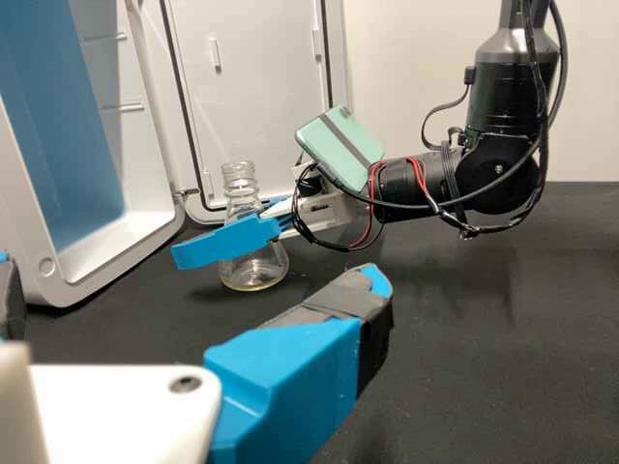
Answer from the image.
The camera is separated from the surface at [437, 342] by 35.7 cm.
Looking through the camera, the surface at [418, 321] is about 38.6 cm away.
The surface at [513, 437] has a depth from the camera of 26.7 cm.
The surface at [529, 382] is at a depth of 30.8 cm.
Along the camera's viewing axis, the surface at [191, 194] is 63.8 cm out.
A string stretched from the surface at [513, 437] to the surface at [418, 321] would measure 13.0 cm.
The surface at [52, 169] sits 61.3 cm from the camera.
